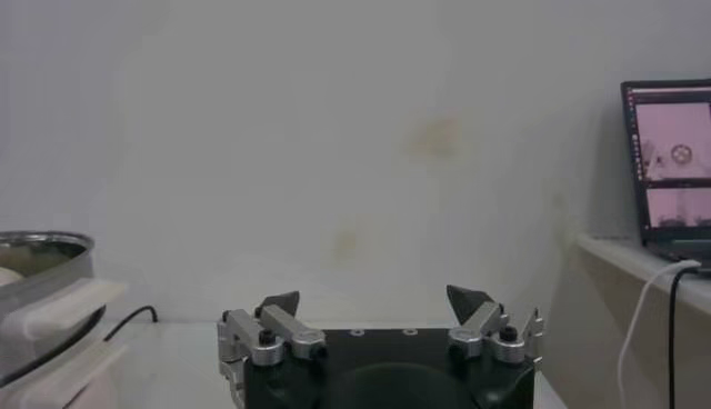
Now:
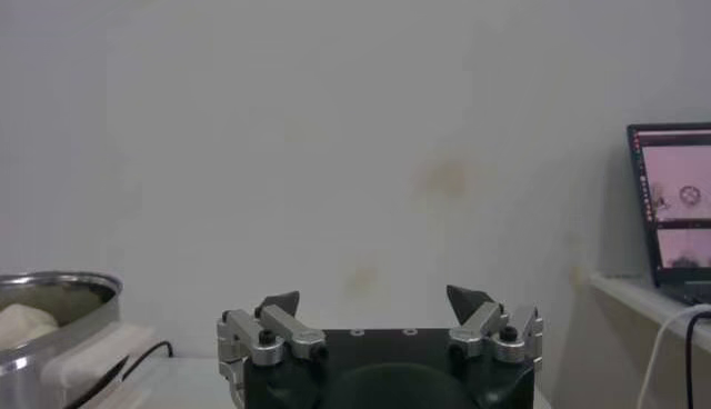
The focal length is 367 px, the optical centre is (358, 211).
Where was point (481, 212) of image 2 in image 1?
[470, 173]
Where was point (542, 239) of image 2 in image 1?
[531, 200]
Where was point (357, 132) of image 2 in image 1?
[343, 88]
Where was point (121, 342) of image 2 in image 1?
[92, 297]
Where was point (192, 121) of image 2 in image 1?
[168, 76]
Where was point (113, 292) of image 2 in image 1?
[84, 249]
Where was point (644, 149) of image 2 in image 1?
[638, 107]
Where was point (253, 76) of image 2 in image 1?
[232, 26]
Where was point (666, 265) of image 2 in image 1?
[654, 224]
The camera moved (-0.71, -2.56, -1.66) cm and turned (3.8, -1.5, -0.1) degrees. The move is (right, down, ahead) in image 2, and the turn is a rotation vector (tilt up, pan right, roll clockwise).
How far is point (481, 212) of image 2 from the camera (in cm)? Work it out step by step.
In image 1: (470, 173)
Lens distortion: small
Corrected for the turn = (470, 173) rotated by (-3.8, 1.5, 0.1) degrees = (480, 197)
Shift in y = 197 - 212 = -15 px
Pixels from centre = 197 - 211 = -14 px
Depth = (focal length × move down - pixels from centre × move ahead) / shift = (367 × (-2.56) - (-14) × (-1.66)) / (-15) = (-939.52 - 23.24) / (-15) = -962.76 / (-15) = 64.2 cm
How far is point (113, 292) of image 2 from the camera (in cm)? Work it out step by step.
In image 1: (84, 249)
Lens distortion: small
Corrected for the turn = (84, 249) rotated by (-3.8, 1.5, 0.1) degrees = (96, 272)
Shift in y = 272 - 292 = -20 px
Pixels from centre = 272 - 211 = 61 px
Depth = (focal length × move down - pixels from centre × move ahead) / shift = (367 × (-2.56) - 61 × (-1.66)) / (-20) = (-939.52 - (-101.26)) / (-20) = -838.26 / (-20) = 41.9 cm
